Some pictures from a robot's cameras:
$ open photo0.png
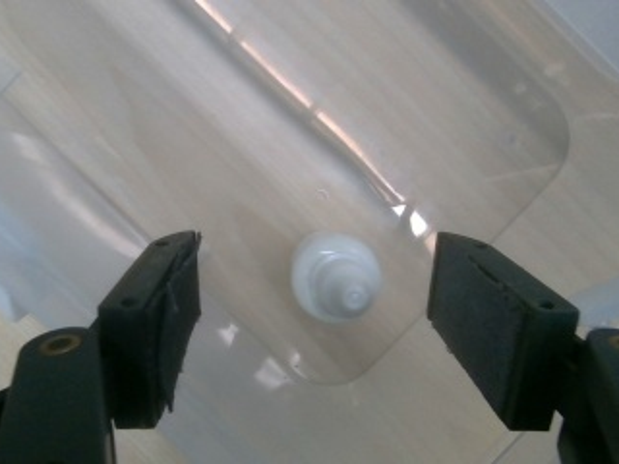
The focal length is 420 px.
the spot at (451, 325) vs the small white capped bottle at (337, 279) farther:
small white capped bottle at (337, 279)
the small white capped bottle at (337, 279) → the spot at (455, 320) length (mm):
92
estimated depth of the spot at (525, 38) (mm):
201
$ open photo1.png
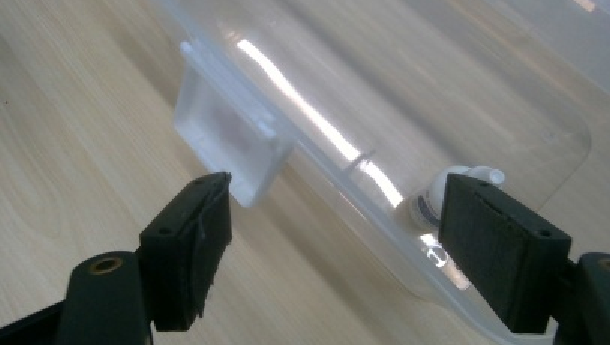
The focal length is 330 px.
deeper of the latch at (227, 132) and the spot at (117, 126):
spot at (117, 126)
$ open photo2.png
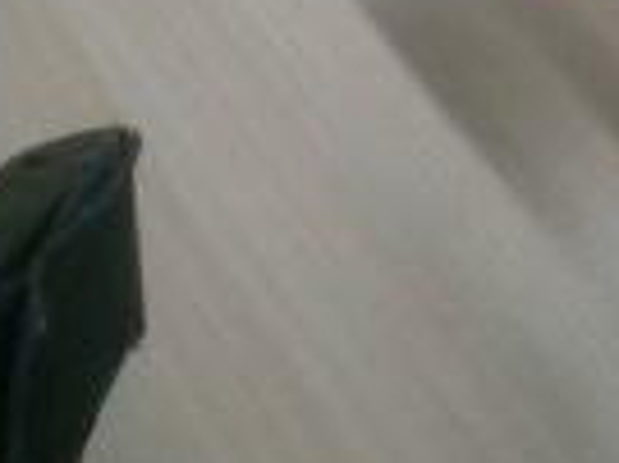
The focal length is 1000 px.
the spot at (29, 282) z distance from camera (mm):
75
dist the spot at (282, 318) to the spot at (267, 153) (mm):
30
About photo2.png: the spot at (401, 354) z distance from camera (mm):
176
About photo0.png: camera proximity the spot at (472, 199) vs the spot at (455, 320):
spot at (455, 320)
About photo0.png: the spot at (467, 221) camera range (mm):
203
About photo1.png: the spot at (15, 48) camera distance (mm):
264
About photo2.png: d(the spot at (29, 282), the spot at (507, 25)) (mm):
131
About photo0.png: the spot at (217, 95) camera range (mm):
191
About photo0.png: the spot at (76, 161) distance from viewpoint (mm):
187
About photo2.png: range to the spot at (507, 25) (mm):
185
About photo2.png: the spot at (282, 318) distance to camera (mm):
179
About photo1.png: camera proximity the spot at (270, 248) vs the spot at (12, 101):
spot at (270, 248)
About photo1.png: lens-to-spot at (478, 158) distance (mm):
225
